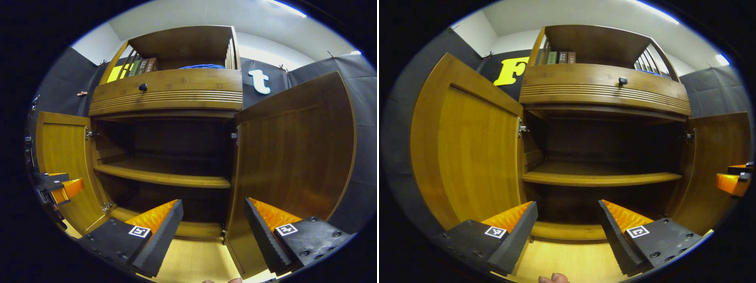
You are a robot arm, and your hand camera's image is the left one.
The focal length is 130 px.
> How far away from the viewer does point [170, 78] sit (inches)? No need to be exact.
13 in
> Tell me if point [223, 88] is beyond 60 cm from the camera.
No
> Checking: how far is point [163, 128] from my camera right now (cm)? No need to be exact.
72 cm
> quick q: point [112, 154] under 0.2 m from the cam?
No
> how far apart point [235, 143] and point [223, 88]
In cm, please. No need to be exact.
18 cm
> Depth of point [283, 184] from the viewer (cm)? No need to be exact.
12 cm
